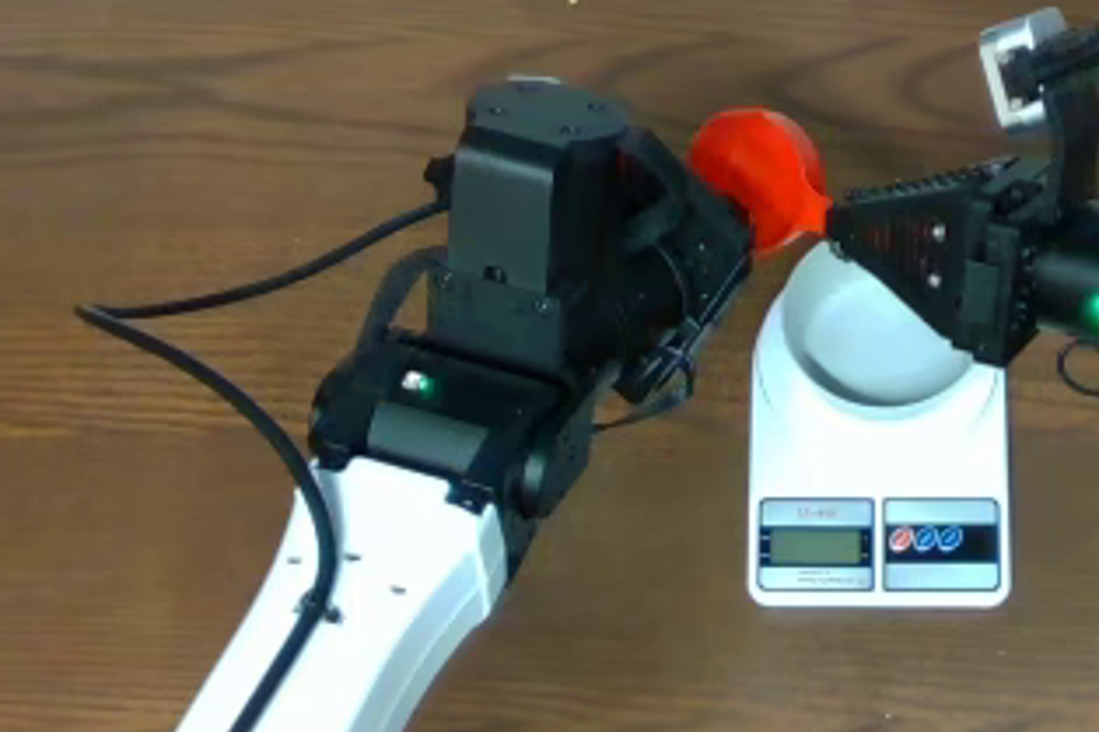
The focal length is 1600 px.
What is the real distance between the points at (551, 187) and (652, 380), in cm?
17.7
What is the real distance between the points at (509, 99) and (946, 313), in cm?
21.2
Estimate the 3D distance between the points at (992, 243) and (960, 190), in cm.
3.4
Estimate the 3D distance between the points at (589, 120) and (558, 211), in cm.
3.8
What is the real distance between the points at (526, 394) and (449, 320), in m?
0.054
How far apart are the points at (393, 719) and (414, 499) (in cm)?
7.0
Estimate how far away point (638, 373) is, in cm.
70.7
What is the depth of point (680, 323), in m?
0.675
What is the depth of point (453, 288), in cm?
56.6
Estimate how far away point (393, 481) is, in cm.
51.5
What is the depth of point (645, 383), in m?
0.708
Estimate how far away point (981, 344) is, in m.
0.660
